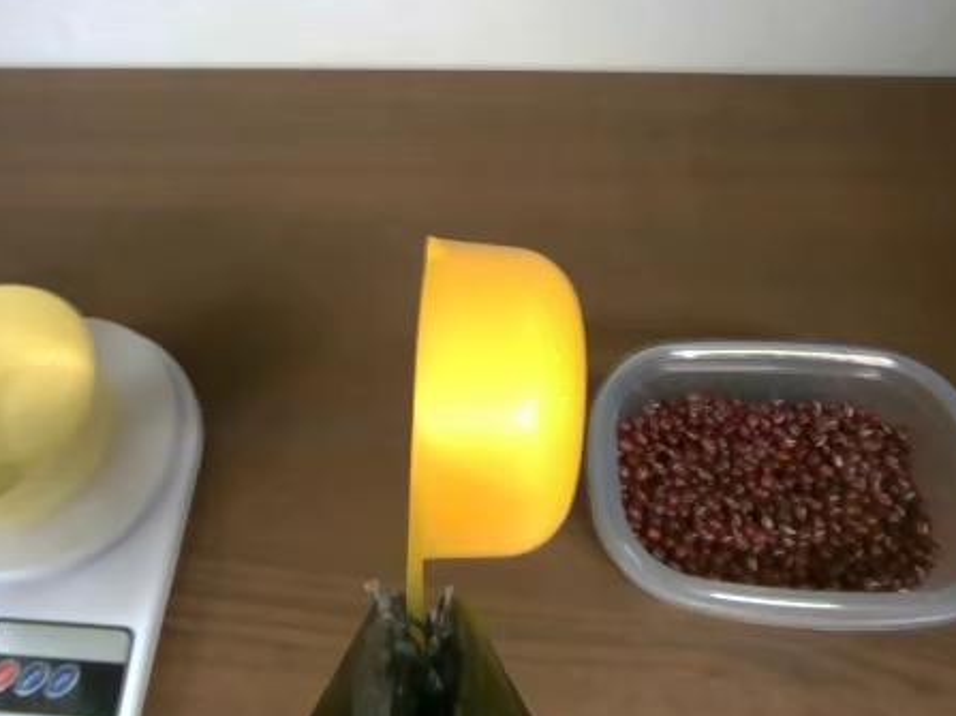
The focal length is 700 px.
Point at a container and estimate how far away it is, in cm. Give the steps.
Position in the image: (867, 377)
Opposite edges: (802, 345), (802, 627)
Size in pixels = 627 - 345 = 282 px
Physical size ≈ 12.2 cm
Distance = focal length × physical size / size in pixels = 700 × 12.2 / 282 = 30.3 cm
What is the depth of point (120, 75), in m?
0.553
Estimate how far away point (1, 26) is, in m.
0.533
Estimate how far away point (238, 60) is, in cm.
54.3
